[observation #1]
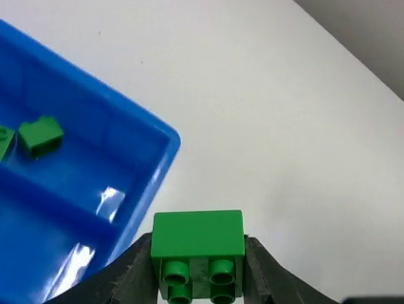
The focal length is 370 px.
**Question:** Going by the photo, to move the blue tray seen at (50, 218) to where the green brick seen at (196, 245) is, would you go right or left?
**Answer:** right

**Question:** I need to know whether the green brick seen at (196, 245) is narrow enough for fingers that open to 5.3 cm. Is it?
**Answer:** yes

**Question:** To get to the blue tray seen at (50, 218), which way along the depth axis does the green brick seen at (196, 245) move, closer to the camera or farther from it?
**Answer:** farther

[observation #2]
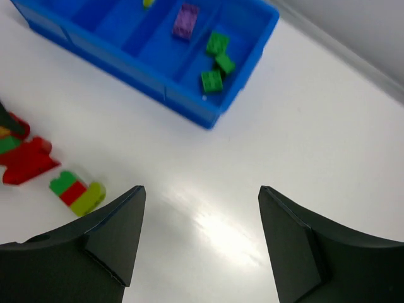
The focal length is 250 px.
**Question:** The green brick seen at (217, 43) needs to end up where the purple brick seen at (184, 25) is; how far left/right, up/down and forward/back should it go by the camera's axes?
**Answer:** 5.5 cm left, 3.1 cm up and 0.1 cm back

